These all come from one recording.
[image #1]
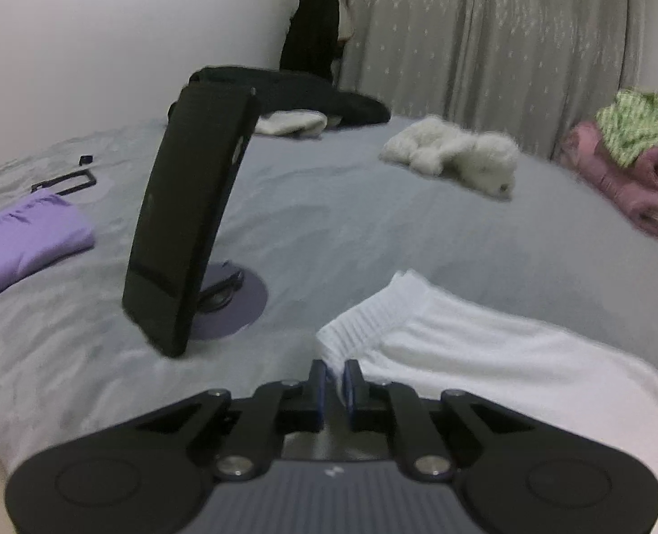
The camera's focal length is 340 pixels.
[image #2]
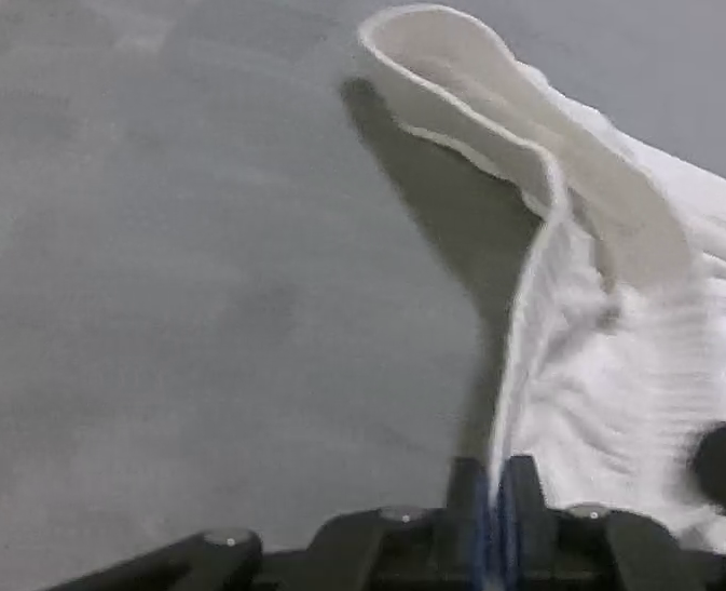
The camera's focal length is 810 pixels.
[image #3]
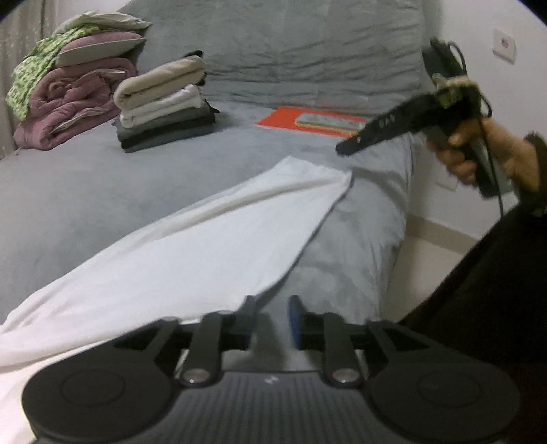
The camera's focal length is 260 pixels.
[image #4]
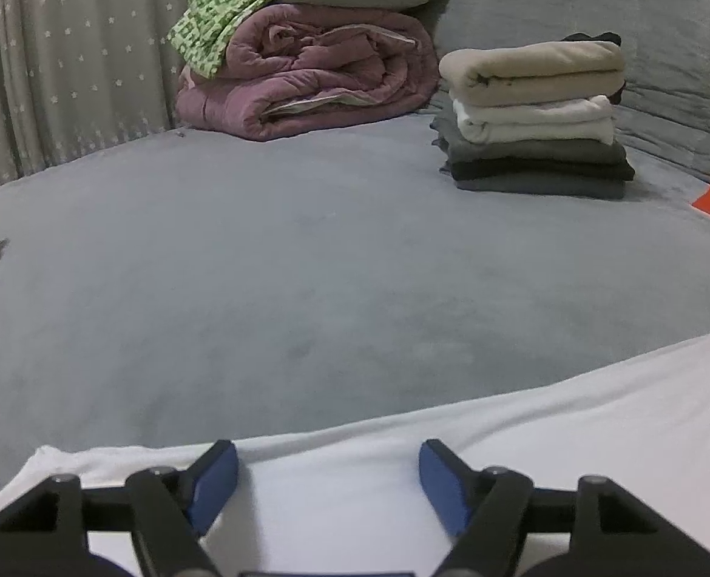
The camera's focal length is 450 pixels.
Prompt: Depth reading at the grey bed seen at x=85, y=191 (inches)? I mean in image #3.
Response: The grey bed seen at x=85, y=191 appears at a camera distance of 12.4 inches.

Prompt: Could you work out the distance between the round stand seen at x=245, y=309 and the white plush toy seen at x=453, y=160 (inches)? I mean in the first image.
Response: In the real scene, the round stand seen at x=245, y=309 and the white plush toy seen at x=453, y=160 are separated by 19.6 inches, point to point.

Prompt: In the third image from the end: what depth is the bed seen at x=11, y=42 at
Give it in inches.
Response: The bed seen at x=11, y=42 lies at roughly 8.3 inches from the camera.

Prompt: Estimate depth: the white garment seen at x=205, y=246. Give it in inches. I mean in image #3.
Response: The white garment seen at x=205, y=246 appears at a camera distance of 8.4 inches.

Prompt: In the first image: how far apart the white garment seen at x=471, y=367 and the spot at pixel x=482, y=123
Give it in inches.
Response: Measured point to point, the white garment seen at x=471, y=367 and the spot at pixel x=482, y=123 are 94.1 inches apart.

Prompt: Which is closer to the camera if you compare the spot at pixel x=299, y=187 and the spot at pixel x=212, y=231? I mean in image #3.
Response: Of the spot at pixel x=299, y=187 and the spot at pixel x=212, y=231, the lower depth value goes to the spot at pixel x=212, y=231.

